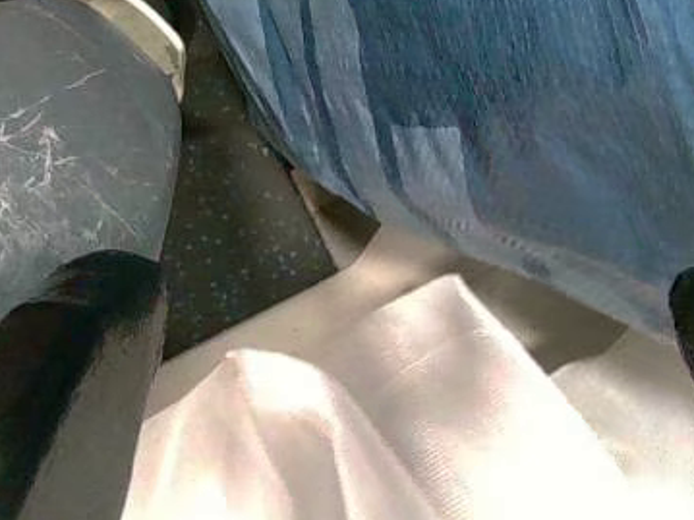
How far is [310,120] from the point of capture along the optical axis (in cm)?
31.0

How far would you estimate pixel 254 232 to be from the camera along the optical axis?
634 millimetres

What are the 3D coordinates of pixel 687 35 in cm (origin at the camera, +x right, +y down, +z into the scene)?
(5.5, -3.6, 12.4)

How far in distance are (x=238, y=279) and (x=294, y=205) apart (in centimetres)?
7.8

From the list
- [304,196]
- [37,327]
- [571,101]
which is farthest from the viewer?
[304,196]

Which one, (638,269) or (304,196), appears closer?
(638,269)

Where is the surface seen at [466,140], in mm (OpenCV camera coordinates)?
(31, -32, 205)

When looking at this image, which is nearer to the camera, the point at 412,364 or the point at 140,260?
the point at 140,260

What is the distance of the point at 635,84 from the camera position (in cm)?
13.9

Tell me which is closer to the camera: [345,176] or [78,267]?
[78,267]

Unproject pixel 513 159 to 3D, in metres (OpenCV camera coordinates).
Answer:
(0.041, -0.025, 0.191)

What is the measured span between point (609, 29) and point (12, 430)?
4.61 inches

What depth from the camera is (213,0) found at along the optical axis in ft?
1.03

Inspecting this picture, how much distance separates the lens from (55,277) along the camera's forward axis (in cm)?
8.5

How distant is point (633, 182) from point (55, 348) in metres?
0.12

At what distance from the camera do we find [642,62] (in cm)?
13.5

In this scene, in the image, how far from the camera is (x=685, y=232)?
6.06 inches

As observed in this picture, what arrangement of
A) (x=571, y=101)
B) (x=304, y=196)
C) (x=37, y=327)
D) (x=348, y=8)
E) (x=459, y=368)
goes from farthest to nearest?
(x=304, y=196) > (x=459, y=368) > (x=348, y=8) > (x=571, y=101) > (x=37, y=327)

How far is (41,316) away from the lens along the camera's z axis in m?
0.07

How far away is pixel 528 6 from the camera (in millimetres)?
150

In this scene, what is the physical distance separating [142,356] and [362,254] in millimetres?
547

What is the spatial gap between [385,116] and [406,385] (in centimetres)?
11.3

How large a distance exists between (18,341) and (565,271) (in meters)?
0.17
